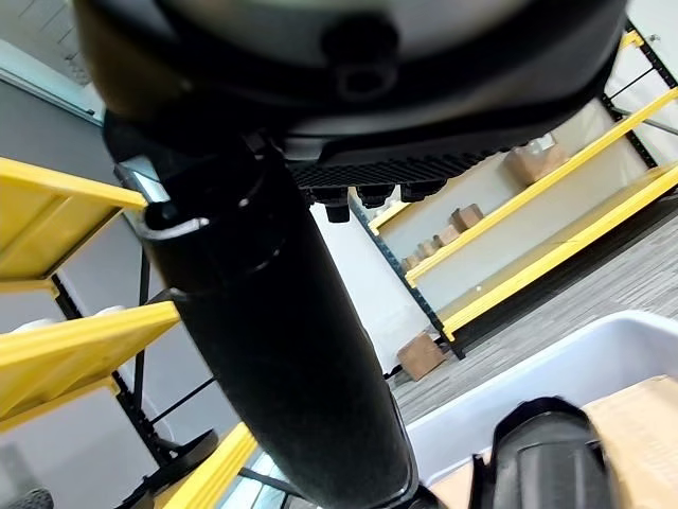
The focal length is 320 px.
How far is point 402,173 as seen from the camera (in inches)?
2.98

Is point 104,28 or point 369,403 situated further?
point 369,403

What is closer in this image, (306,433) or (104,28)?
(104,28)

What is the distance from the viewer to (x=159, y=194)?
60mm

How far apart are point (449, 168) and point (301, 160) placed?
0.114ft

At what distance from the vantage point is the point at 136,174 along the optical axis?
58 mm

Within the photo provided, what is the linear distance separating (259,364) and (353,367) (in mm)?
21

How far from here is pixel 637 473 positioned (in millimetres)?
318

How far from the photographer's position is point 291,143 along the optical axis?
0.199ft

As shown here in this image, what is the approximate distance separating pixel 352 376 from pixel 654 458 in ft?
1.460

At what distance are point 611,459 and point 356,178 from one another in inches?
18.34

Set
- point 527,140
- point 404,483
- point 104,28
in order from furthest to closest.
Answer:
point 404,483 > point 527,140 > point 104,28

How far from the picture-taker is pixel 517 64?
0.163ft

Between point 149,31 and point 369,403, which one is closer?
point 149,31

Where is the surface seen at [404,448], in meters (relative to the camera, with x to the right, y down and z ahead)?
(0.019, 0.054, 0.092)

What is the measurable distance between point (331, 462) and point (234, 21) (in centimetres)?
8.7

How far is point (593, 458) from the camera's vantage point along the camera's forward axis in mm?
319

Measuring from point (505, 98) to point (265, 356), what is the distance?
0.211 feet

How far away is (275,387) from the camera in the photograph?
0.065m

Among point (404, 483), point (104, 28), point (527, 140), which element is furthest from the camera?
point (404, 483)

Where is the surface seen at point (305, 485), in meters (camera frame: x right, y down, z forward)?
(-0.008, 0.055, 0.078)

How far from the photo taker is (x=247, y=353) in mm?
62

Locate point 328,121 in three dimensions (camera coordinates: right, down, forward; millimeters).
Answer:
(-2, -25, 56)
